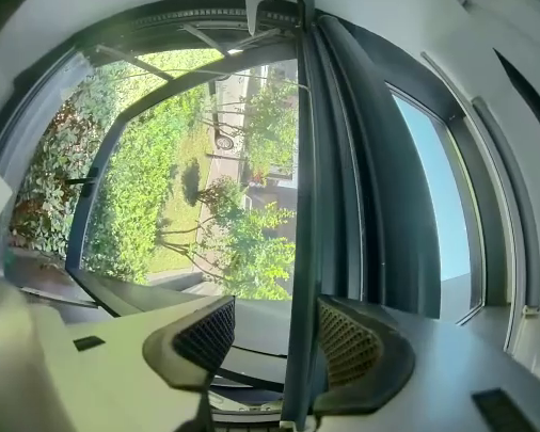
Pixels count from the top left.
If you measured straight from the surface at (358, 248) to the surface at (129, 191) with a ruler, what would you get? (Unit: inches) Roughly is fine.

Just about 47 in.

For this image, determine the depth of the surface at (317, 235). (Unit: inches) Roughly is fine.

Close to 4 in.

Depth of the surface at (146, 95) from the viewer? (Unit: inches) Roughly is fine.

Depth: 17 in.

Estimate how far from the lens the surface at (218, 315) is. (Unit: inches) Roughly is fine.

I'd say 3 in.

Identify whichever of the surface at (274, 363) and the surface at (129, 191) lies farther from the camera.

I'd go with the surface at (129, 191).

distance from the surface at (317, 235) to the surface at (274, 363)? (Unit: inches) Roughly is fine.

My estimate is 7 in.

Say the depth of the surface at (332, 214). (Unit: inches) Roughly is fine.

It's roughly 4 in from the lens.

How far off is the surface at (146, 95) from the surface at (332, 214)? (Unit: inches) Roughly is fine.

Just about 29 in.

